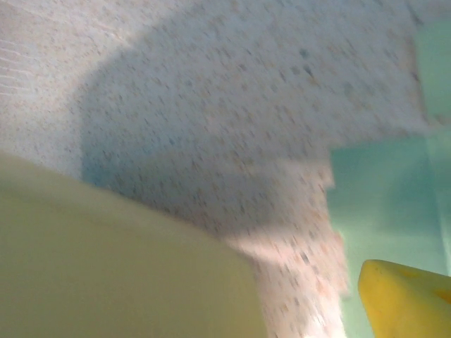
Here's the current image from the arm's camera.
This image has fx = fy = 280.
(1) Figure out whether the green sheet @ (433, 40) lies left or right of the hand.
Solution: right
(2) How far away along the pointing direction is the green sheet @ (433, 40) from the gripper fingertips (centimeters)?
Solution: ~5.0 cm
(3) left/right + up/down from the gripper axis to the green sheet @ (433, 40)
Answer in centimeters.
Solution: right 7.9 cm, up 7.1 cm
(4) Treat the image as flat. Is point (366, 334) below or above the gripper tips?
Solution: below
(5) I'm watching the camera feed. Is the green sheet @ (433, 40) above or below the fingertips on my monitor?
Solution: above
